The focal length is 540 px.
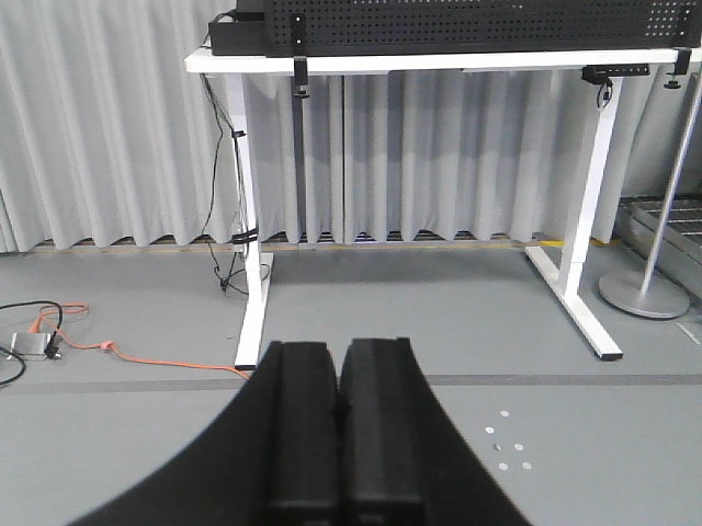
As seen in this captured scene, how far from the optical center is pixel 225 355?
158.5 centimetres

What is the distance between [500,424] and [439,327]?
422 mm

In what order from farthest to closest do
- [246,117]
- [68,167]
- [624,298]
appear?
[68,167] > [624,298] > [246,117]

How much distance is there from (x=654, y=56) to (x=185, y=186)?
159.4 cm

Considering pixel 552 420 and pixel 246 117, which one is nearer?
pixel 552 420

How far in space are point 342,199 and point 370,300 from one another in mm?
455

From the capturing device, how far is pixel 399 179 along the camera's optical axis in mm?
2113

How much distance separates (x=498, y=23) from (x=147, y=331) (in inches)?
51.74

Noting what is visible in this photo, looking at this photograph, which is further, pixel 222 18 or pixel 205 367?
pixel 205 367

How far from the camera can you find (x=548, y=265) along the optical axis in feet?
6.627

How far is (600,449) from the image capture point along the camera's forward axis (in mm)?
1265

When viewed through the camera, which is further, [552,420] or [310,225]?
[310,225]

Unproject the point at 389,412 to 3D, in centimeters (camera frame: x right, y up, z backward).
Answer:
(0.9, -3.1, -9.7)

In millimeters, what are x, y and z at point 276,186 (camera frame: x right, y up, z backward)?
(-244, 214, -2133)

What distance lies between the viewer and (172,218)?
2.135 meters

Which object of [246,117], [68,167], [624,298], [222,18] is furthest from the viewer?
[68,167]

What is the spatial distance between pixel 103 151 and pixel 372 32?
129.1 cm

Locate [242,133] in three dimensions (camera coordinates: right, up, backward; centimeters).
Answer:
(-27.1, 30.5, -153.1)

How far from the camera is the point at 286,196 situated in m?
2.105

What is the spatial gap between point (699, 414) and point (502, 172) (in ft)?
3.486

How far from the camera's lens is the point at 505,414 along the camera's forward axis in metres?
1.369

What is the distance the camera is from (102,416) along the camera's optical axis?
1376 mm

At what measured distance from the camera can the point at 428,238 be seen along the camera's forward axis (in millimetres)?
2229
